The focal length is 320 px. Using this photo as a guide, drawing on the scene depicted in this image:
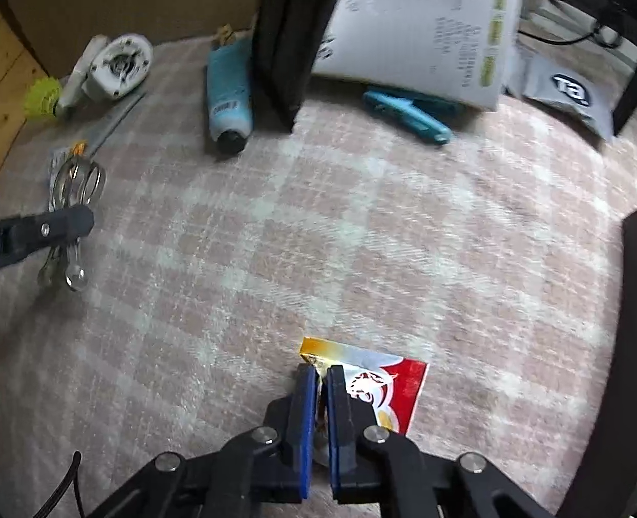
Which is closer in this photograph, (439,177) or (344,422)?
(344,422)

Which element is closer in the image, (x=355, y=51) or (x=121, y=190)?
(x=355, y=51)

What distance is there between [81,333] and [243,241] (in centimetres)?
13.9

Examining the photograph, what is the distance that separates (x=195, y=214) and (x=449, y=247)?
140 mm

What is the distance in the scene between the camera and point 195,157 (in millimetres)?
187

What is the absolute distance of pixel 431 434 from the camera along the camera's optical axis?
0.122 meters

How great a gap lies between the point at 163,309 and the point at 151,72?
0.778ft

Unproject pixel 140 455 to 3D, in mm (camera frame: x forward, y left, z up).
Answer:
(140, 109, -115)

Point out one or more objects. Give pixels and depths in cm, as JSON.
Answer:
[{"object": "teal clip", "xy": [407, 111], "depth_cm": 16.0}, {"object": "red Coffee-mate sachet", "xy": [386, 385], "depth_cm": 11.4}]

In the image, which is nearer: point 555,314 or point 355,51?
point 555,314

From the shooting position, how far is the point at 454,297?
138mm

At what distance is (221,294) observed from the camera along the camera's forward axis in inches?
6.20

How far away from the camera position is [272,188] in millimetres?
170

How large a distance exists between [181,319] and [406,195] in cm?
13.6

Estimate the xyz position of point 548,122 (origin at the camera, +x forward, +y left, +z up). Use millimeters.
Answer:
(156, -152, 97)

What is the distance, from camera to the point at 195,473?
0.060 meters

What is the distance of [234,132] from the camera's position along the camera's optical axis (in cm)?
17.0

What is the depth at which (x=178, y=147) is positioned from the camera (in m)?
0.194
